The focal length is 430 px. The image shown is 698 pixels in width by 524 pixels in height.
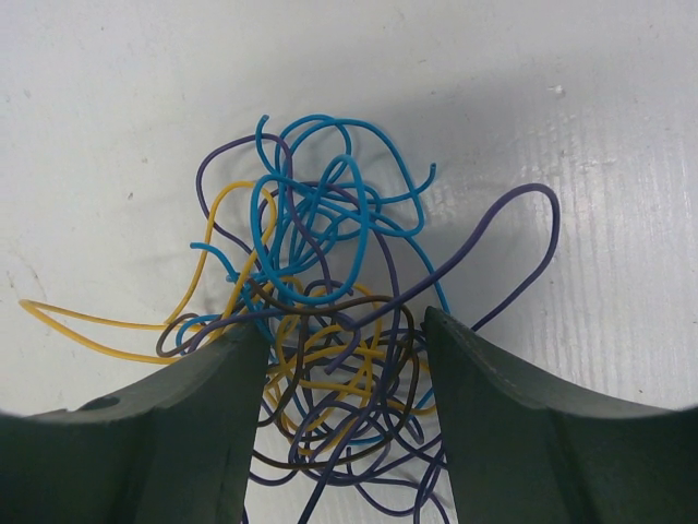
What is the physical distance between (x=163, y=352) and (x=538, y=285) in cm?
15.0

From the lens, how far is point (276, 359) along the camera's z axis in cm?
15.8

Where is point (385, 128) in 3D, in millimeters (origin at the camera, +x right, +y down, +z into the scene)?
(12, -48, 146)

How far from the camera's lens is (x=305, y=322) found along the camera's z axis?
14.7 centimetres

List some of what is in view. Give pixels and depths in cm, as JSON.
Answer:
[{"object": "table", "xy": [109, 110], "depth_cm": 17.5}]

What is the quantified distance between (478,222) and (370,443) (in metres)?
0.09

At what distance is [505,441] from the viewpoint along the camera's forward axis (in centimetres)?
7.5

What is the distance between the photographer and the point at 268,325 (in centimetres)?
14.7

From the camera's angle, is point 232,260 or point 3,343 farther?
point 3,343

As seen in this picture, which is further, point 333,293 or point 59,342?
point 59,342

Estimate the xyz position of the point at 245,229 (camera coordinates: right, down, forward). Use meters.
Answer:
(-0.041, -0.015, 0.166)

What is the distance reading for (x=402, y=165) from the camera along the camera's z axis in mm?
146

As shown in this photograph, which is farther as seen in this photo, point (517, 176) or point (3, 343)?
point (3, 343)

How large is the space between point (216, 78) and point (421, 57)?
0.253 ft

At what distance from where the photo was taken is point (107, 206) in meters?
0.18

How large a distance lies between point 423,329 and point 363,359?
2.4cm

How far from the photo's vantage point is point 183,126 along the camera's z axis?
0.17 metres

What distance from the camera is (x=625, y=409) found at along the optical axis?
0.06 m
